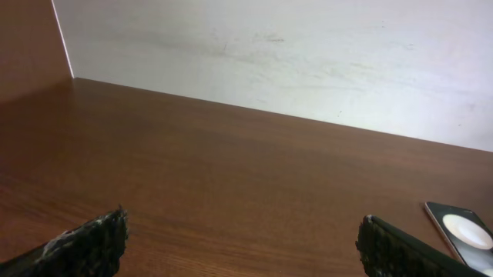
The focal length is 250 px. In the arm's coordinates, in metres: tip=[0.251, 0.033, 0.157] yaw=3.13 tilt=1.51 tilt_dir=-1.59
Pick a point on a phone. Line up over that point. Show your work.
Phone: at (466, 233)
Going straight down, the gripper lands: below the image
Error right in the image ≈ 0.320 m
Error up in the image ≈ 0.165 m
Image right, in the arm's axes = (cos(yaw), sin(yaw)) = (cos(3.13), sin(3.13)) = (-1.000, 0.012)
Image up, in the arm's axes = (-sin(yaw), cos(yaw)) = (-0.012, -1.000)
Move = error right · image right + error up · image up = 0.320 · (-1.000, 0.012) + 0.165 · (-0.012, -1.000) = (-0.322, -0.161) m
New position = tip + move = (0.251, 0.033) + (-0.322, -0.161) = (-0.071, -0.128) m
Length of the move = √((-0.322)² + (-0.161)²) = 0.360 m
Lined up before moving (within 0.02 m)? 0.360 ≥ 0.02, so no
